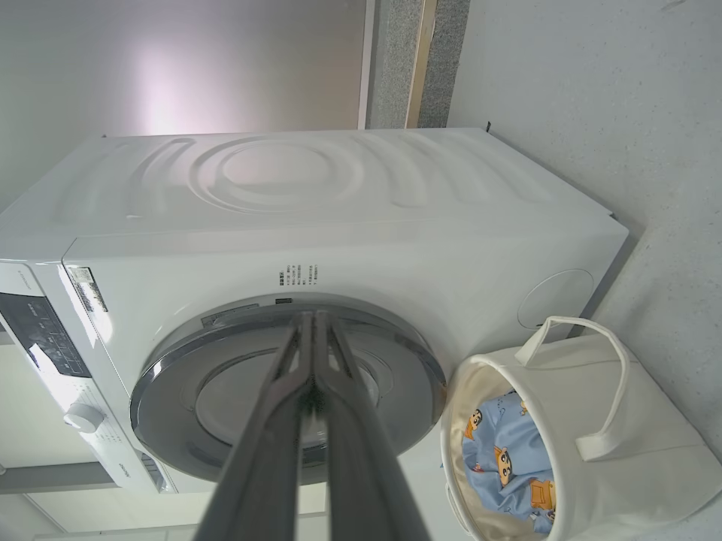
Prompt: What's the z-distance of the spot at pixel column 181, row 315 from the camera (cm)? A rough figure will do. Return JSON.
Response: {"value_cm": 45}

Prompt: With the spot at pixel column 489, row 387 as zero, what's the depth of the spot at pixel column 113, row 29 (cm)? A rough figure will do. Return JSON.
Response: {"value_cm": 36}

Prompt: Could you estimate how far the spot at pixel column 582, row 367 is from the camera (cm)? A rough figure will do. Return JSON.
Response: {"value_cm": 50}

